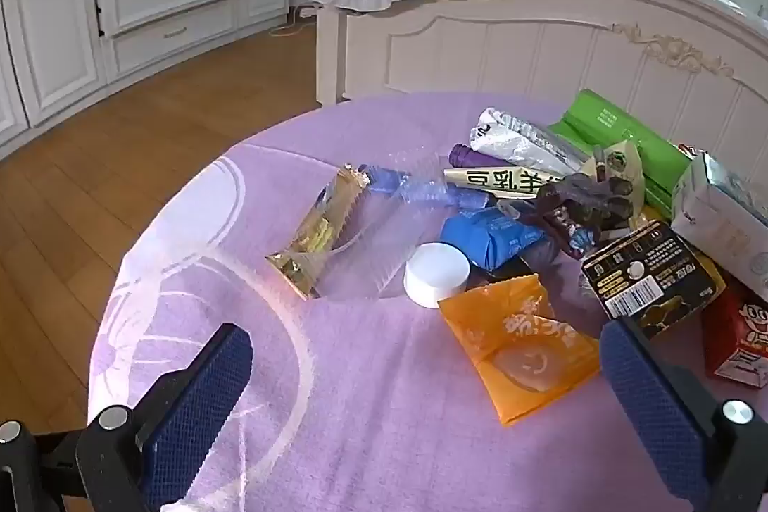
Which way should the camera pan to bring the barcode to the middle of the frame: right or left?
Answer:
right
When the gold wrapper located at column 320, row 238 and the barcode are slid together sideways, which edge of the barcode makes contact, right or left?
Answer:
left
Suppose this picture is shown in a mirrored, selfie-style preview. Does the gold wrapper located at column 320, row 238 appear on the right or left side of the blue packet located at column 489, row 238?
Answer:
right
